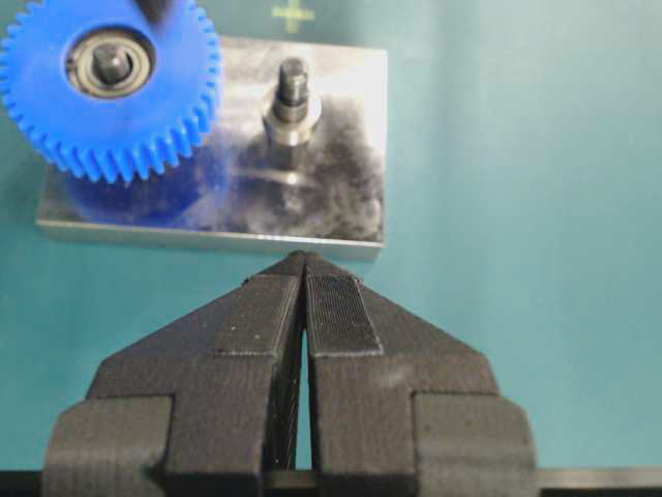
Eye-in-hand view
<question>How far is the large gear located at [111, 89] from where the picture was taken?</question>
<answer>~9.8 in</answer>
<question>Judge whether the grey plate located at [331, 198] lies more than 6 in away from the camera. (Y/N)</question>
<answer>Y</answer>
<question>what is distance between the grey plate located at [331, 198] and the spot at pixel [493, 275]</question>
<answer>~3.4 in</answer>
<question>Depth to the spot at pixel [272, 208], please.</question>
<answer>~11.3 in</answer>
<question>What depth would a depth sensor at the camera report for the spot at pixel [493, 275]?</question>
<answer>~12.1 in</answer>
<question>Say the depth of the spot at pixel [171, 17].</question>
<answer>~10.1 in</answer>
<question>From where this photo was taken, how far away is the spot at pixel [574, 431]?</question>
<answer>~11.3 in</answer>
<question>Assess if the spot at pixel [139, 305] is at a larger distance from the camera than the spot at pixel [121, 387]. (Y/N)</question>
<answer>Y</answer>
